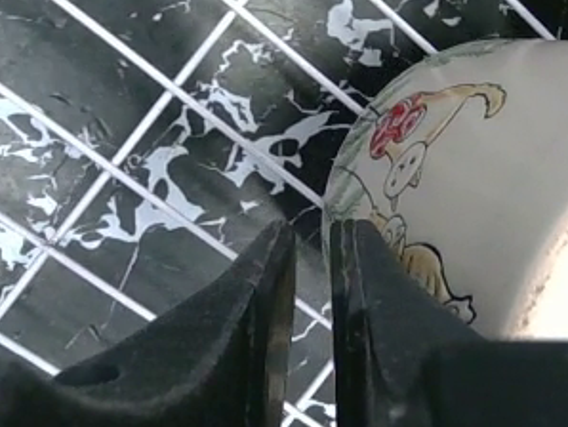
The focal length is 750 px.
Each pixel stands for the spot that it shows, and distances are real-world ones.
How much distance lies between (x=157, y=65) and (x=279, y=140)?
0.046m

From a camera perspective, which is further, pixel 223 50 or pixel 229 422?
pixel 223 50

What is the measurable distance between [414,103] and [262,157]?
0.085m

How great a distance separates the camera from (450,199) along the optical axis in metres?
0.130

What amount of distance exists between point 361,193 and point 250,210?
0.287 ft

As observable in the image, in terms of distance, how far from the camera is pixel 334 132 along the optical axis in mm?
250

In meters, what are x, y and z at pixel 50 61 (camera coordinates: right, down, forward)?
(-0.070, -0.046, 0.231)

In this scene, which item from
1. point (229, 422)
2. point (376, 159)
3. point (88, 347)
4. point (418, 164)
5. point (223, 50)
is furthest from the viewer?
point (88, 347)

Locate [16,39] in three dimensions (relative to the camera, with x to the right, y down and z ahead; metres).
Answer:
(-0.080, -0.052, 0.228)

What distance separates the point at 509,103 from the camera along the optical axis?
13.7cm

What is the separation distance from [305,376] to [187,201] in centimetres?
7.7

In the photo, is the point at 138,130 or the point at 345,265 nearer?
the point at 345,265

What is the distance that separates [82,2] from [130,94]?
3.1 centimetres

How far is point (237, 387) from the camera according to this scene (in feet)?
0.325

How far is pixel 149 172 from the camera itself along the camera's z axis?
0.245 meters

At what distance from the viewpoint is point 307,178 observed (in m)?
0.253

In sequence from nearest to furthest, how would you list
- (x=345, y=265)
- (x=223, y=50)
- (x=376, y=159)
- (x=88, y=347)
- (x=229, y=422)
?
(x=229, y=422), (x=345, y=265), (x=376, y=159), (x=223, y=50), (x=88, y=347)

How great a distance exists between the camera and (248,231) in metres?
0.255

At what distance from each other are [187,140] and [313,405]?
0.347ft

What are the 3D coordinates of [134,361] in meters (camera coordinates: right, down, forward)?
(-0.015, 0.015, 0.080)

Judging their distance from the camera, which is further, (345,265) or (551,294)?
(345,265)

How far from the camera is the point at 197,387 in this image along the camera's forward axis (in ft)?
0.238

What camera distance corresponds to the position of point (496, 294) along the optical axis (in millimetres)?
106
